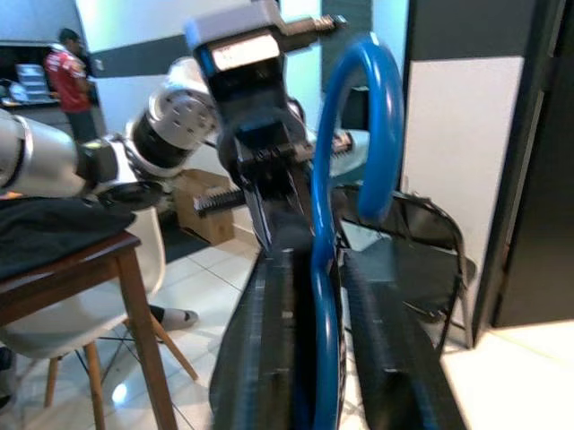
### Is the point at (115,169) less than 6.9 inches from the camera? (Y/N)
N

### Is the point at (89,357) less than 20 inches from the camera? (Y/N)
N

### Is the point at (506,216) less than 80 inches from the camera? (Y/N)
Y

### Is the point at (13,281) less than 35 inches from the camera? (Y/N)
Y

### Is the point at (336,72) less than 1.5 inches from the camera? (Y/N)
N

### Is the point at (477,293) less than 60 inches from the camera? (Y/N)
Y

